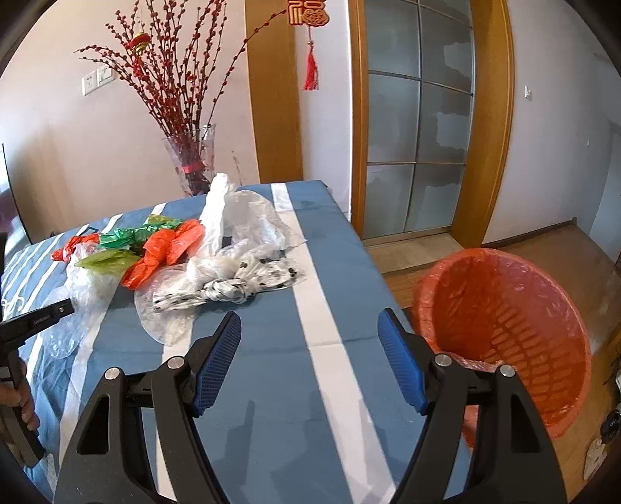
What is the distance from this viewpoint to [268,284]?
23.9 centimetres

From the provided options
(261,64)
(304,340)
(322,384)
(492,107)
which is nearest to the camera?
(322,384)

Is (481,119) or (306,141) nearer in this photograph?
(306,141)

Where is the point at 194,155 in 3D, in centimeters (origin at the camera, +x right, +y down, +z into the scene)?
(-26.1, -21.9, 46.3)

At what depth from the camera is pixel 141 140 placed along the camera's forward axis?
2.130 feet

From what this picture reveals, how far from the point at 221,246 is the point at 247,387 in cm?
16.7

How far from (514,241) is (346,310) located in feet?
6.966

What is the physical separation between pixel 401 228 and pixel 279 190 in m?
1.270

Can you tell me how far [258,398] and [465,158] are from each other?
174.6cm

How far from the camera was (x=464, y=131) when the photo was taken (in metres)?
1.168

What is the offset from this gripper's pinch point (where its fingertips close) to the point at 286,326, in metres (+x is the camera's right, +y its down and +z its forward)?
(-0.022, 0.029, 0.074)

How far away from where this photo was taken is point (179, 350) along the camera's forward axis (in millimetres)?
178

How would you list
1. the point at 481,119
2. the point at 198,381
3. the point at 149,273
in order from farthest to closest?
the point at 481,119 → the point at 149,273 → the point at 198,381

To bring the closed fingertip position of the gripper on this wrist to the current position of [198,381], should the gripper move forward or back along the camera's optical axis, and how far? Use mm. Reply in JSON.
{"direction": "back", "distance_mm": 64}

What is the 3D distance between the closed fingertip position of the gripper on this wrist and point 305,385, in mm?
68

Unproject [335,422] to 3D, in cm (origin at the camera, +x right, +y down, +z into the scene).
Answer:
(1.7, 11.6, 13.3)

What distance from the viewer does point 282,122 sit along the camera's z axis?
2.394 ft

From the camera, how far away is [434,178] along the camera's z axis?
4.405 feet

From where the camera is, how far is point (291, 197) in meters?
0.420

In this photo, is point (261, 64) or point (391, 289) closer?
point (261, 64)

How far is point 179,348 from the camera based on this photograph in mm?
179

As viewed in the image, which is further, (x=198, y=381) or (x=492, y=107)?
(x=492, y=107)

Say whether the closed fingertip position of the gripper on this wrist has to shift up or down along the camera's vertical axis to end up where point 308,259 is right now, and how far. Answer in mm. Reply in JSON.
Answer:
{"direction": "up", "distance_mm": 28}

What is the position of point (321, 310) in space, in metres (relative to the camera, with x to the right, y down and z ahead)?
(0.011, 0.053, 0.216)

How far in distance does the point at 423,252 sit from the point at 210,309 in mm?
1519

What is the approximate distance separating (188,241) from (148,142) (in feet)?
2.340

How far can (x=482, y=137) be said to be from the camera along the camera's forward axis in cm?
107.2
